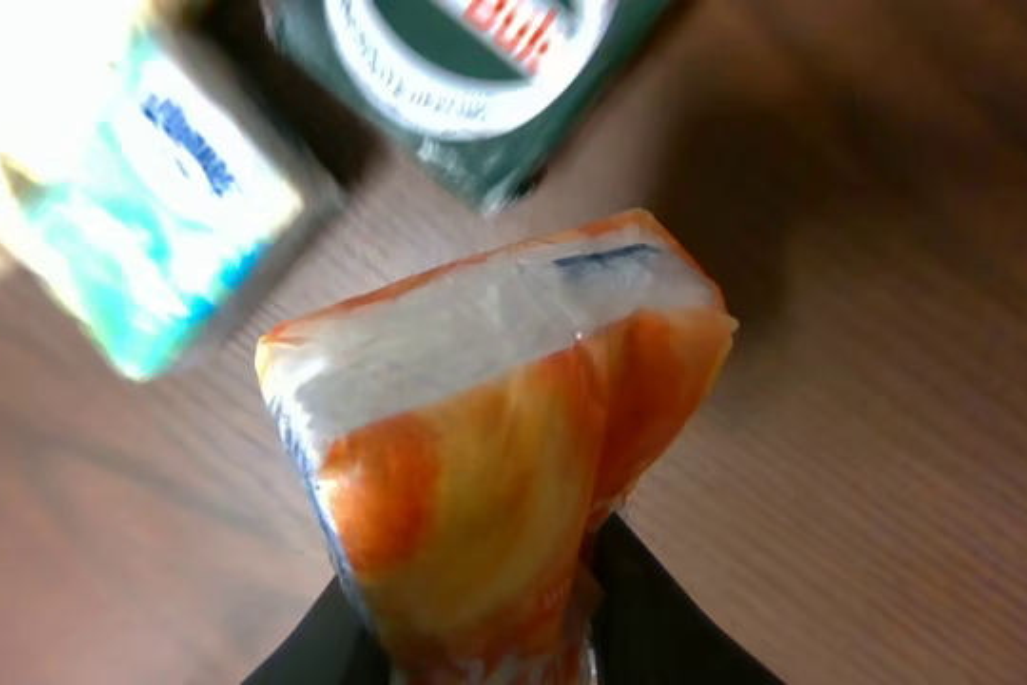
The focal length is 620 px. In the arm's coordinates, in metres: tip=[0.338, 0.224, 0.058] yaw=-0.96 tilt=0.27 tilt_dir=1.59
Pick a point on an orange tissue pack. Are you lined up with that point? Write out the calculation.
Orange tissue pack: pixel (484, 392)
Going straight down, the gripper lands at: (542, 400)
Offset right in the image ~ 0.005 m (measured parallel to the ground, though from here the point appears left of the landing spot)
Offset up in the image ~ 0.037 m
Image right, in the arm's axes = (cos(yaw), sin(yaw)) = (cos(-0.96), sin(-0.96)) = (0.574, -0.819)
Image up, in the arm's axes = (-sin(yaw), cos(yaw)) = (0.819, 0.574)
Move = offset right * image right + offset up * image up = 0.005 * (0.574, -0.819) + 0.037 * (0.819, 0.574) = (0.033, 0.017) m
New position = tip + move = (0.338, 0.224) + (0.033, 0.017) = (0.371, 0.241) m
Distance to move = sqrt(0.033**2 + 0.017**2) = 0.037 m
Lined up (within 0.02 m)? 0.037 >= 0.02, so no
